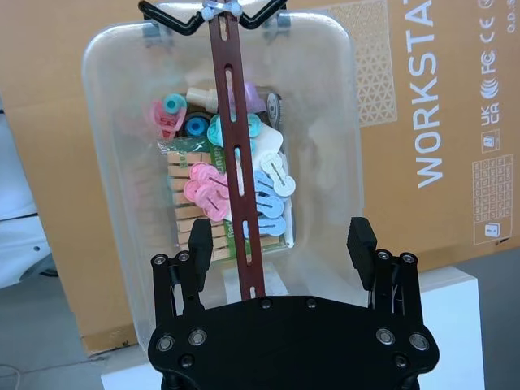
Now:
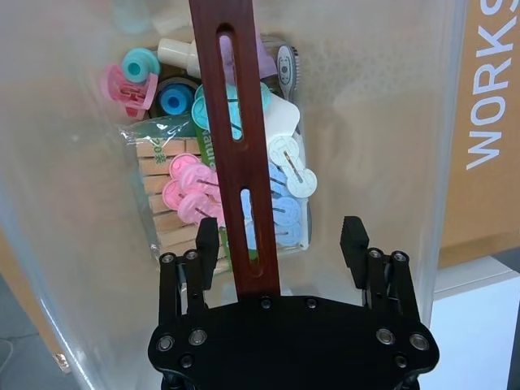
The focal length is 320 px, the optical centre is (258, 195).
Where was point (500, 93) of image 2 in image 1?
[435, 129]
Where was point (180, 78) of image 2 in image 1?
[201, 112]
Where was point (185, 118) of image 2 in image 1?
[202, 138]
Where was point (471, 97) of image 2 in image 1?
[413, 131]
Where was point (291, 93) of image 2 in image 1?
[277, 125]
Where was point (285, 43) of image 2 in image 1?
[273, 92]
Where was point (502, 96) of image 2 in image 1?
[436, 131]
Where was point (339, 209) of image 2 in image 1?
[317, 215]
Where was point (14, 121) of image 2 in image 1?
[86, 138]
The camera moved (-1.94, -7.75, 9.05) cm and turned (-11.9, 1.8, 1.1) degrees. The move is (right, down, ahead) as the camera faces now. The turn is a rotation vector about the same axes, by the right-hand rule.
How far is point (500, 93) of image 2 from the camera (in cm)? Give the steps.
Same point in image 1: (435, 129)
Lens distortion: small
Corrected for the turn = (435, 129) rotated by (11.9, -1.8, -1.1) degrees = (432, 54)
Parallax in x = 432 - 500 = -68 px
Pixels from centre = 432 - 258 = 174 px
Depth = (focal length * move right - pixels from centre * move ahead) / parallax = (320 * (-1.94) - 174 * 9.05) / (-68) = (-620.8 - 1574.7) / (-68) = -2195.5 / (-68) = 32.3 cm
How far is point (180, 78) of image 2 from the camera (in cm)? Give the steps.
Same point in image 1: (201, 112)
Lens distortion: small
Corrected for the turn = (201, 112) rotated by (11.9, -1.8, -1.1) degrees = (183, 36)
Parallax in y = 36 - 78 = -42 px
Pixels from centre = 36 - 195 = -159 px
Depth = (focal length * move down - pixels from centre * move ahead) / parallax = (320 * (-7.75) - (-159) * 9.05) / (-42) = (-2480 - (-1438.95)) / (-42) = -1041.05 / (-42) = 24.8 cm
